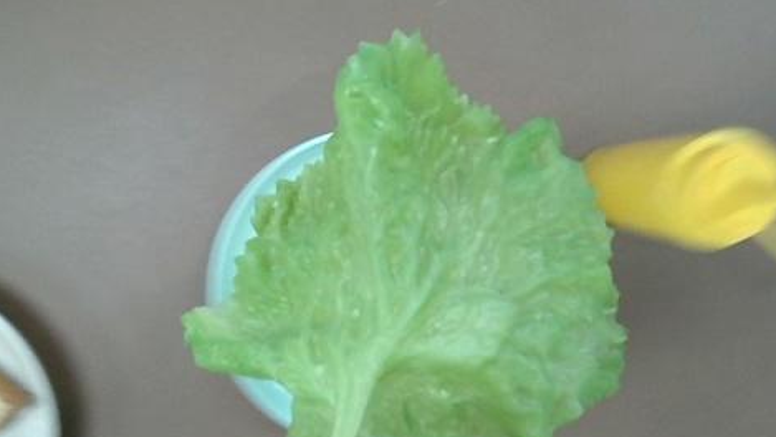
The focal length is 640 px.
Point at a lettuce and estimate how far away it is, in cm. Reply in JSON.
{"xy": [424, 293], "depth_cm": 15.9}
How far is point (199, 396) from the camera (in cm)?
42.4
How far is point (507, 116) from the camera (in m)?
0.391
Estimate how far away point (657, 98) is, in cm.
38.7
